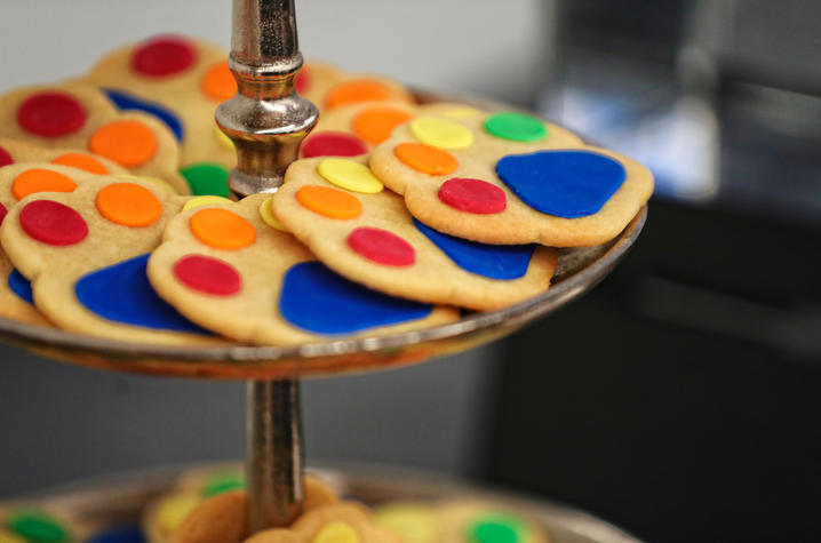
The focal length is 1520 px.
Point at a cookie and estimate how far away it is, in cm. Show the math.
Location: (268, 281)
Opposite edges: (158, 249), (455, 318)
Apparent size = sqrt((455 - 158)^2 + (318 - 249)^2) = 305 px
Real size ≈ 7.0 cm
Distance from the camera = focal length * real size / apparent size = 1520 * 7.0 / 305 = 34.9 cm
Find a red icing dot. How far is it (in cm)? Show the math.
Location: (472, 196)
Opposite edges: (439, 190), (507, 201)
Apparent size = sqrt((507 - 439)^2 + (201 - 190)^2) = 69 px
Real size ≈ 1.7 cm
Distance from the camera = focal length * real size / apparent size = 1520 * 1.7 / 69 = 37.4 cm
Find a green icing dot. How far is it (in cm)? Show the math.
Location: (516, 127)
Opposite edges: (485, 122), (547, 132)
Apparent size = sqrt((547 - 485)^2 + (132 - 122)^2) = 63 px
Real size ≈ 1.7 cm
Distance from the camera = focal length * real size / apparent size = 1520 * 1.7 / 63 = 41.0 cm
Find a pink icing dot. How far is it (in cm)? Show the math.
Location: (53, 223)
Opposite edges: (20, 213), (87, 233)
Apparent size = sqrt((87 - 20)^2 + (233 - 213)^2) = 70 px
Real size ≈ 1.7 cm
Distance from the camera = focal length * real size / apparent size = 1520 * 1.7 / 70 = 36.9 cm
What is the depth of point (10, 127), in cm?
42.1
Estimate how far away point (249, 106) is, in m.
0.380
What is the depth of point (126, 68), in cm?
46.3
